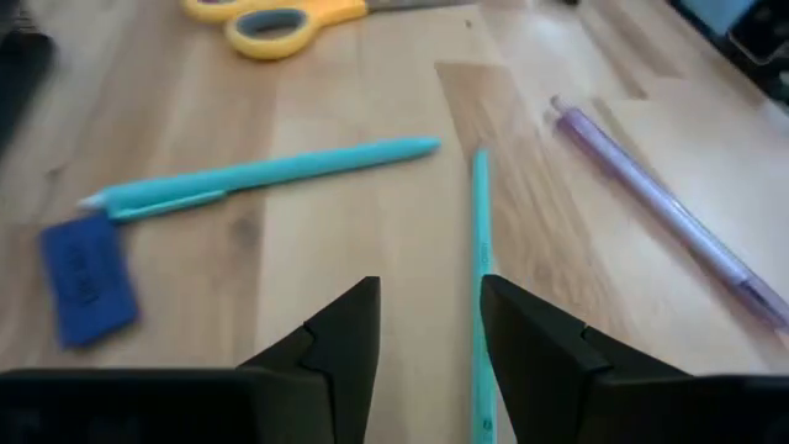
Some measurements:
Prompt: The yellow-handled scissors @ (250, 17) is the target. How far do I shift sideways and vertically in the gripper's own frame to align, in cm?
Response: left by 9.1; up by 8.9

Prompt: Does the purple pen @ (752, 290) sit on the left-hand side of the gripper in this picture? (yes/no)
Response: no

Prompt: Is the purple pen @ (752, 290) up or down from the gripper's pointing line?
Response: down

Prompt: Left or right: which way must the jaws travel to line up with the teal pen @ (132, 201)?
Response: left

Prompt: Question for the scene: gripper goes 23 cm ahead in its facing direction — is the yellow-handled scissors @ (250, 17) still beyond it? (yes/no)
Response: no

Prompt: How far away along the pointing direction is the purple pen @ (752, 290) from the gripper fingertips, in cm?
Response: 4.3

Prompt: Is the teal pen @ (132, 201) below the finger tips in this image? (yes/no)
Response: no

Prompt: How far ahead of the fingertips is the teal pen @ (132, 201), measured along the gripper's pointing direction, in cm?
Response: 3.8

